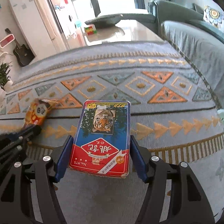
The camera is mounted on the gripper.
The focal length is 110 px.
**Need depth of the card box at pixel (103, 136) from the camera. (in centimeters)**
~10.5 cm

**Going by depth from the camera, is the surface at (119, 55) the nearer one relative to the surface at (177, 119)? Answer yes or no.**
no

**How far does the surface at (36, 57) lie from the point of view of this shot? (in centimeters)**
~44.8 cm

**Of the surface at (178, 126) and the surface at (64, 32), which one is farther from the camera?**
the surface at (64, 32)

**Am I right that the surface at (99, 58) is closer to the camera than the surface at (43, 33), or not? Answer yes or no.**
yes

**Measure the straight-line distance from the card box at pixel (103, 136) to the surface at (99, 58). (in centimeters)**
~25.1 cm

